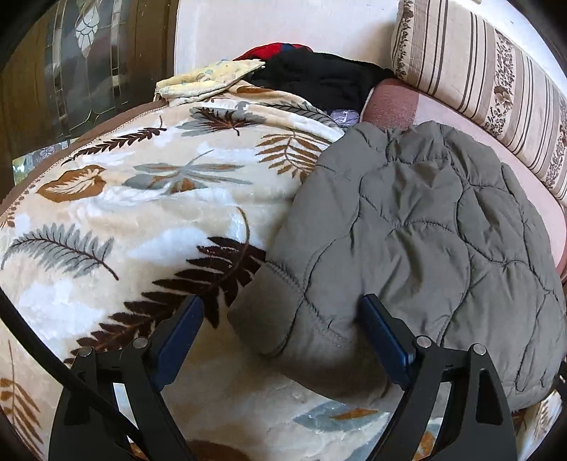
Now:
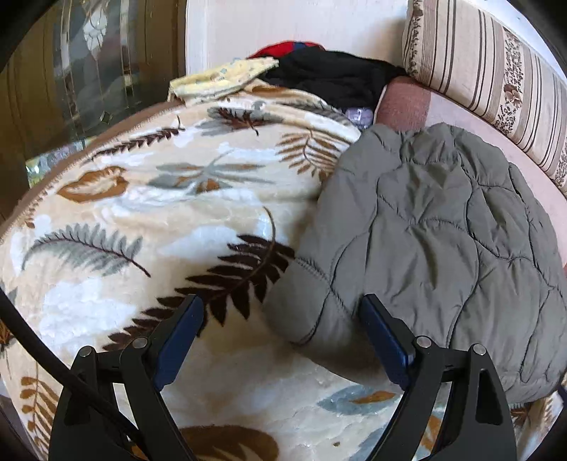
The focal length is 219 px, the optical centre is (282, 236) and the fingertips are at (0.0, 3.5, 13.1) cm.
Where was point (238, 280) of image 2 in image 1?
[207, 285]
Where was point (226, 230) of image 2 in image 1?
[197, 232]
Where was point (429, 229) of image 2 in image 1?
[416, 232]
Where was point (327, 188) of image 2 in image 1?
[305, 187]
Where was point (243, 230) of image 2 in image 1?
[215, 231]
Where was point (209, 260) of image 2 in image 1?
[178, 263]
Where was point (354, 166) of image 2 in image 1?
[335, 163]
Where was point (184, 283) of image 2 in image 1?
[151, 287]
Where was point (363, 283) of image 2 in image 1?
[342, 290]
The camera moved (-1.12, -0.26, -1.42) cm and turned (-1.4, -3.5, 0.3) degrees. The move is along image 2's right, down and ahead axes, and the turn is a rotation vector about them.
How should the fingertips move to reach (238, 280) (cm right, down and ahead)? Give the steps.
Match in image 1: (207, 285)
Lens distortion: too large to triangulate
Estimated depth: about 17.6 cm
Right of the camera: about -3.7 cm
Down from the camera: about 3.6 cm
Offset = (right, down, depth) - fingertips = (-3.7, 3.6, 17.6) - (0.0, 3.5, 13.1) = (-3.7, 0.1, 4.5) cm
Between the fingers? no
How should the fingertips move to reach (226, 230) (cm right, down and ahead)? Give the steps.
Match in image 1: (197, 232)
Lens distortion: too large to triangulate
Estimated depth: about 19.5 cm
Right of the camera = (x - centre x) * depth / focal length = (226 - 282) * 19.5 / 219 = -5.0 cm
Down from the camera = (y - centre y) * depth / focal length = (230 - 236) * 19.5 / 219 = -0.5 cm
Offset = (right, down, depth) - fingertips = (-5.0, -0.5, 19.5) - (0.0, 3.5, 13.1) = (-5.0, -4.0, 6.4) cm
Between the fingers? no
